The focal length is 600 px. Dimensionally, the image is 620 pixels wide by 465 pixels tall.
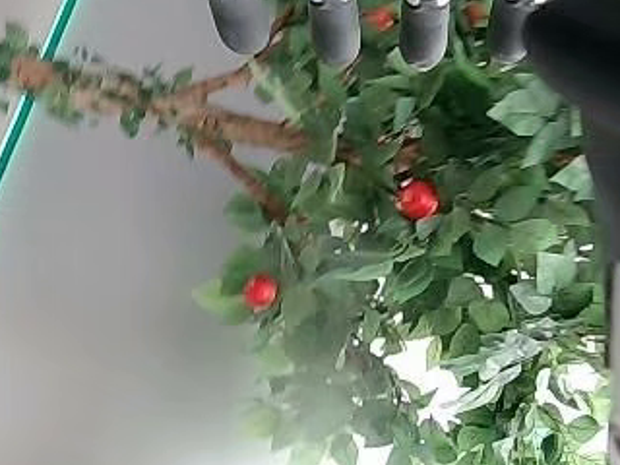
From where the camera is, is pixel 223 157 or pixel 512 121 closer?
pixel 512 121

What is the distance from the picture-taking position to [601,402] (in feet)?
2.511

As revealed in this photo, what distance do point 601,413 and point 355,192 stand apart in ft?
1.470

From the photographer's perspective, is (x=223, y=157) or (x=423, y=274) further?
(x=223, y=157)

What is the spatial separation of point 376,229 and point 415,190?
0.074 meters

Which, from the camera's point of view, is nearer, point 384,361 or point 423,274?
point 423,274

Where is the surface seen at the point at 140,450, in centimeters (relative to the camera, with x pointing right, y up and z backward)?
(-33.1, -44.3, -130.6)

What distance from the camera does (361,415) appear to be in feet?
2.652

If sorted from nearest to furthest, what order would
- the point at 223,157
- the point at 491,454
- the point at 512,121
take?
the point at 512,121
the point at 491,454
the point at 223,157

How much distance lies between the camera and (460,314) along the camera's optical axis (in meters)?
0.810

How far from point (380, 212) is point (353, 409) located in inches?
10.55

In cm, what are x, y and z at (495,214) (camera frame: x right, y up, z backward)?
(22.0, 2.1, -69.3)

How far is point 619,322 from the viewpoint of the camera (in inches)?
3.28

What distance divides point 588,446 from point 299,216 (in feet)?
1.640

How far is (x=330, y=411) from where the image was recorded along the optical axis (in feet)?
2.629

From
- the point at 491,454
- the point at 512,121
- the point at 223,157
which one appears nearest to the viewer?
the point at 512,121

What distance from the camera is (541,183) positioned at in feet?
2.288

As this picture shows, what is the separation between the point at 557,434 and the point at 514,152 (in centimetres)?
39.9

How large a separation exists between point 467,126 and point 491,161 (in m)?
0.058

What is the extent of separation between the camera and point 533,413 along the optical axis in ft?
2.648

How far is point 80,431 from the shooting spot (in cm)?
130.5

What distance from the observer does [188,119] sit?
89.2cm

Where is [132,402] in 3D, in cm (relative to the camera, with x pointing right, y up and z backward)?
(-35.7, -35.5, -134.7)
